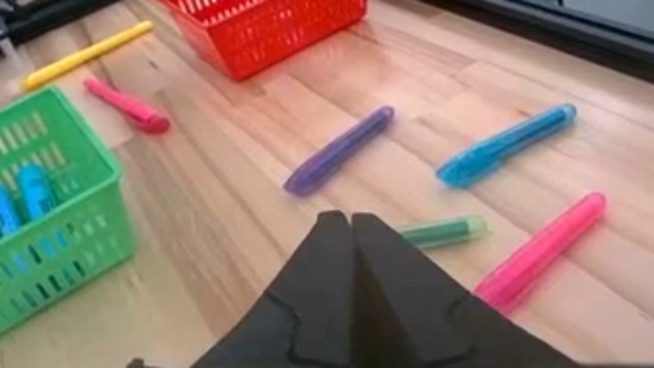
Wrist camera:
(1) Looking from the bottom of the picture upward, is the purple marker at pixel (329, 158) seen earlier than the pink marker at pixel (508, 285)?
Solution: no
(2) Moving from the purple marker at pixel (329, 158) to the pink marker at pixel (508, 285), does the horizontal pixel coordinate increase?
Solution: yes
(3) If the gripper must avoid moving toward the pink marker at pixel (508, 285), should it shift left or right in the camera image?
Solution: left
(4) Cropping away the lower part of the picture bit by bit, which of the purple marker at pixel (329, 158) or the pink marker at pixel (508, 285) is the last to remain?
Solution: the purple marker
